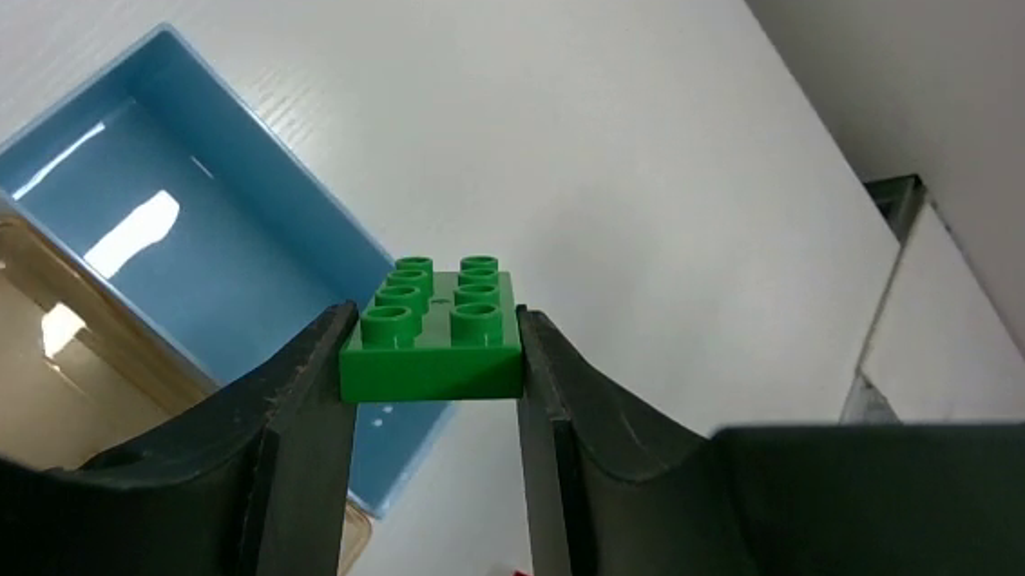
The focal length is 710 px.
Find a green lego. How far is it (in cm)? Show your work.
Position in the image: (435, 334)
Opposite edges: (354, 331), (517, 326)
Size in the image = sqrt((517 - 354)**2 + (331 - 326)**2) = 163 px
True size ~ 3.0 cm
Depth = focal length * true size / size in the image = 710 * 3.0 / 163 = 13.1 cm
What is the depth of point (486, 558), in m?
0.35
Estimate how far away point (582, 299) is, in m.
0.41
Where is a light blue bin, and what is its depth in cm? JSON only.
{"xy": [149, 174], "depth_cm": 28.3}
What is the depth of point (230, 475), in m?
0.07
